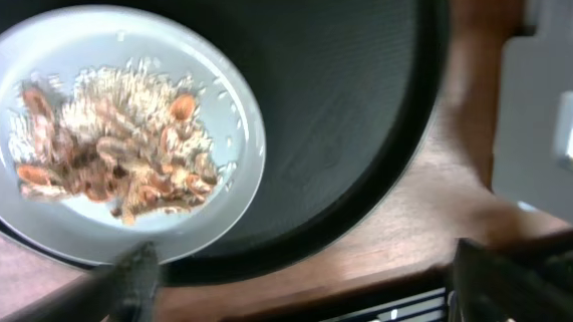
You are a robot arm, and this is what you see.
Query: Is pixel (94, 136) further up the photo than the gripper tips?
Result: Yes.
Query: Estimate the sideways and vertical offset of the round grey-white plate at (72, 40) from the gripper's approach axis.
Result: Left: 14.6cm, up: 4.1cm.
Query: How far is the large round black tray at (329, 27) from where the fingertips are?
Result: 19.0cm.
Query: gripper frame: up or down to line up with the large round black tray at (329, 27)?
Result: Up.
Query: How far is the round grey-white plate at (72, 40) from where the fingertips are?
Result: 20.4cm.
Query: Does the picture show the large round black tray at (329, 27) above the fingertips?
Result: Yes.
